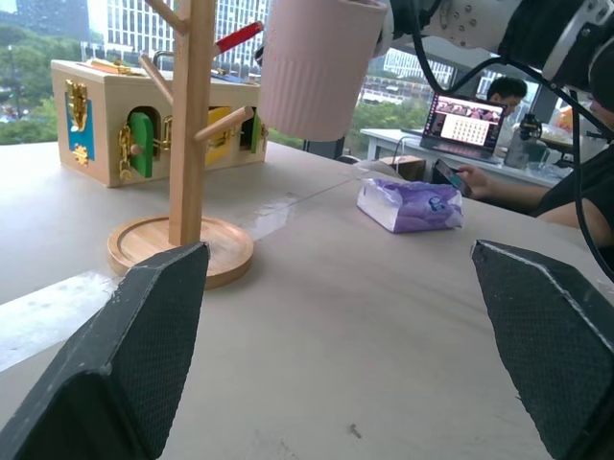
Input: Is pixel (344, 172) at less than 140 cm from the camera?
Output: yes
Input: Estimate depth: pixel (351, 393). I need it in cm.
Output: 22.6
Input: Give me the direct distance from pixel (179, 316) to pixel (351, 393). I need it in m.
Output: 0.175
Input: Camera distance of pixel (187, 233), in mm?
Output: 324
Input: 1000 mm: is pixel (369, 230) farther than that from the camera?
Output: no
